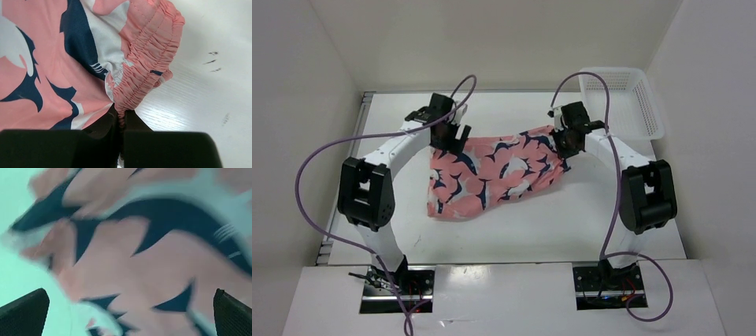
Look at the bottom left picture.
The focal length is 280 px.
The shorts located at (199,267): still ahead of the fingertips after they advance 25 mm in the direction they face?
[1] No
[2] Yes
2
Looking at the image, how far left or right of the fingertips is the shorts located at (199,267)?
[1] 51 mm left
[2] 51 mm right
2
